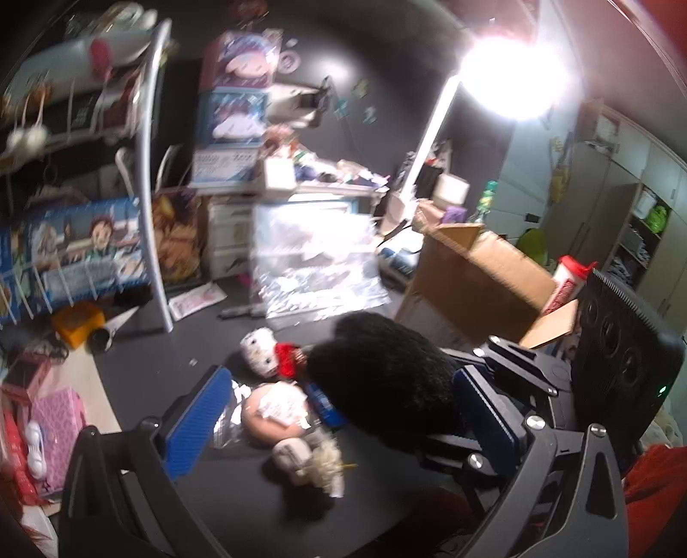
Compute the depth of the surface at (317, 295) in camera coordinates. Approx. 0.387m.
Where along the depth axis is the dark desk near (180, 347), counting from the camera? Approx. 0.278m.
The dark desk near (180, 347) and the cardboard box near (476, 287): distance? Approx. 0.344m.
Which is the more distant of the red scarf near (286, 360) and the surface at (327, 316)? The surface at (327, 316).
